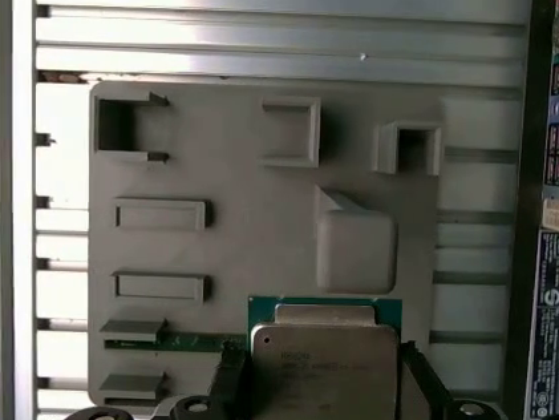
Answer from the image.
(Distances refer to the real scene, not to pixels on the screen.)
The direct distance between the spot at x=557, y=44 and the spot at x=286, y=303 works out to 24.1 centimetres.
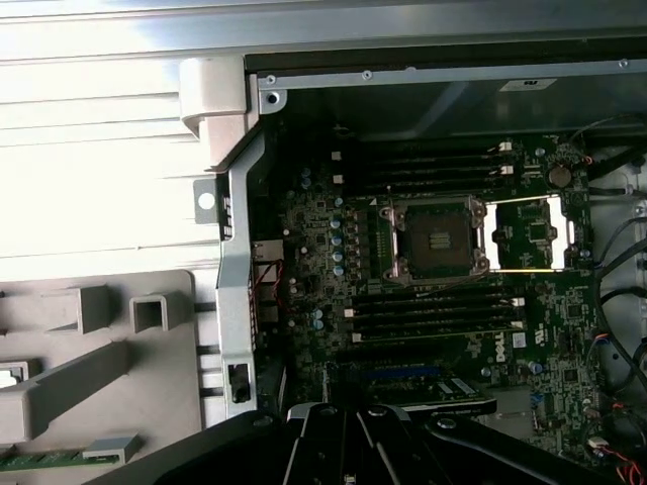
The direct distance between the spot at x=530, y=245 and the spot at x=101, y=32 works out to 44.3 centimetres.
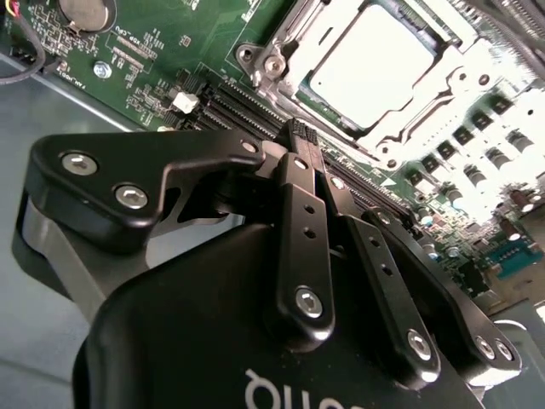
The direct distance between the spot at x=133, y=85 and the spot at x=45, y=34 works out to 4.3 centimetres.
